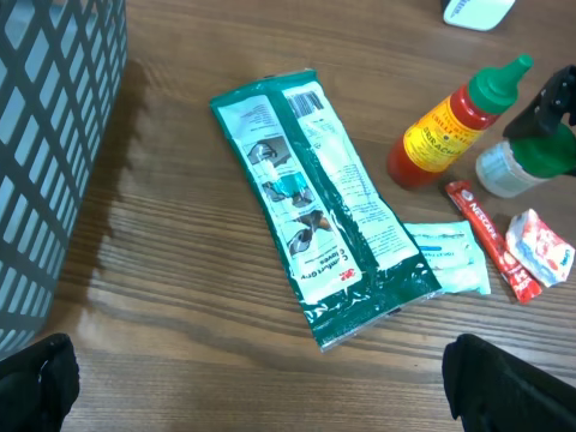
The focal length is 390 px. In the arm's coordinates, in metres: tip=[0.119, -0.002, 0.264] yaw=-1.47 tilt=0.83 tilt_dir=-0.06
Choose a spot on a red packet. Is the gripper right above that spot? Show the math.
Red packet: at (525, 286)
Where the gripper would land: (211, 360)
Error right in the image ≈ 0.340 m
Error up in the image ≈ 0.079 m
Image right, in the arm's axes = (cos(yaw), sin(yaw)) = (cos(-1.47), sin(-1.47)) = (0.101, -0.995)
Image up, in the arm's axes = (-sin(yaw), cos(yaw)) = (0.995, 0.101)
Move = error right × image right + error up × image up = 0.340 × (0.101, -0.995) + 0.079 × (0.995, 0.101) = (0.113, -0.330) m
Target = tip + move = (0.119, -0.002) + (0.113, -0.330) = (0.232, -0.332) m
Distance to move = √(0.113² + (-0.330)²) = 0.349 m
Lined up (within 0.02 m)? 0.349 ≥ 0.02, so no
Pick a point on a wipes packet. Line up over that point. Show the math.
Wipes packet: at (354, 263)
Where the gripper would land: (211, 360)
Error right in the image ≈ 0.132 m
Error up in the image ≈ 0.090 m
Image right, in the arm's axes = (cos(yaw), sin(yaw)) = (cos(-1.47), sin(-1.47)) = (0.101, -0.995)
Image up, in the arm's axes = (-sin(yaw), cos(yaw)) = (0.995, 0.101)
Move = error right × image right + error up × image up = 0.132 × (0.101, -0.995) + 0.090 × (0.995, 0.101) = (0.103, -0.122) m
Target = tip + move = (0.119, -0.002) + (0.103, -0.122) = (0.222, -0.124) m
Distance to move = √(0.103² + (-0.122)²) = 0.160 m
Lined up before the move (within 0.02 m)? 0.160 ≥ 0.02, so no
